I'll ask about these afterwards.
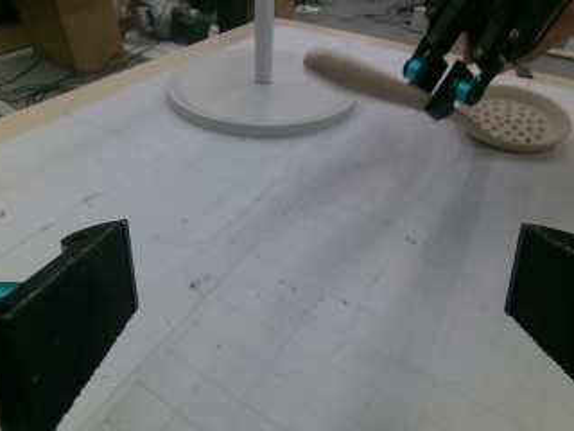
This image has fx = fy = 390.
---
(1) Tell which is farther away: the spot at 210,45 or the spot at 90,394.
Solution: The spot at 210,45.
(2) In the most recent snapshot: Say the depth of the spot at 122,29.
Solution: About 221.1cm.
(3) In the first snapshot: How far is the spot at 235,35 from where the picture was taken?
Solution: About 61.5cm.
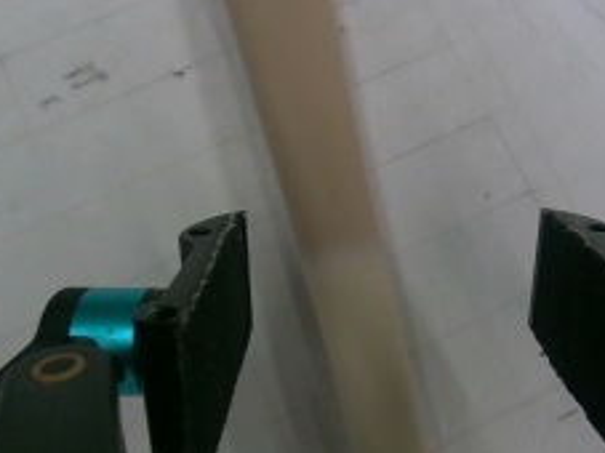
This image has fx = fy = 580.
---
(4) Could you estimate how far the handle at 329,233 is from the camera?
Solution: About 10.8cm.
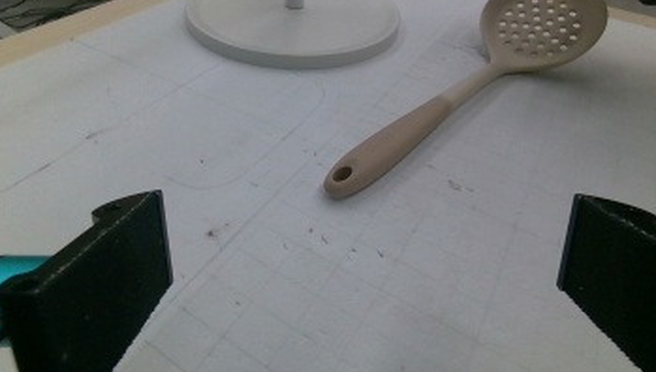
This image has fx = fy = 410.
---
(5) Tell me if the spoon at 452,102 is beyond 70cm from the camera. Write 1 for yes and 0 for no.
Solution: 0
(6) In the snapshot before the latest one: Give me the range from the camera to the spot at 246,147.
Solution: About 12.8cm.
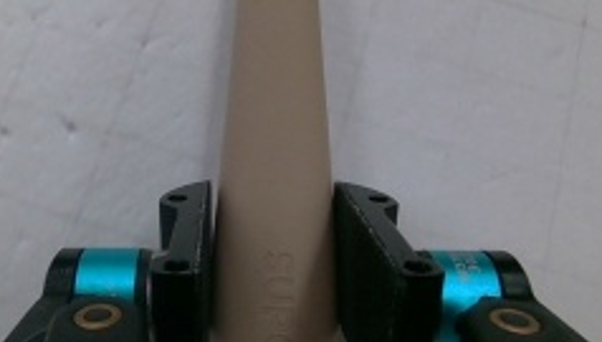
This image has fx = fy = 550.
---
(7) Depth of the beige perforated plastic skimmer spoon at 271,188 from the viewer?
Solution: About 9.2cm.
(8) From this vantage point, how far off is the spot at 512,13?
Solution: About 14.1cm.
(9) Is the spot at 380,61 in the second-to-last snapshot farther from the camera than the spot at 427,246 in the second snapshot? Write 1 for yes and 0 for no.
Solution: 1
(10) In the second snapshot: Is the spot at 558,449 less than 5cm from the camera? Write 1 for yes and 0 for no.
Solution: 0
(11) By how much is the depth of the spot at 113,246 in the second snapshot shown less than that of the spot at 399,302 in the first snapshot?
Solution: 10.5cm.
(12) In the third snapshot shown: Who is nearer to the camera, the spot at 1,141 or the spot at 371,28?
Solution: The spot at 1,141.
